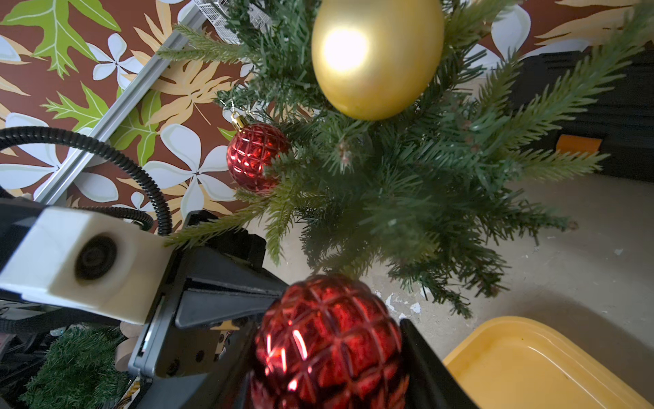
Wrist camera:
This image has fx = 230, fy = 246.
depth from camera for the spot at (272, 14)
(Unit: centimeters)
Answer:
13.9 cm
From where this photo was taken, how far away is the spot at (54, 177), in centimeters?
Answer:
50.6 cm
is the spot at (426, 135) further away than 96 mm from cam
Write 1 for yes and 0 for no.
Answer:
1
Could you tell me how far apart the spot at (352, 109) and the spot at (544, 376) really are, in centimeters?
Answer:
33.4 cm
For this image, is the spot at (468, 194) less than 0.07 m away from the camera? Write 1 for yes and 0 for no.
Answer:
0
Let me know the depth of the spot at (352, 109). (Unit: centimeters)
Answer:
10.5 cm
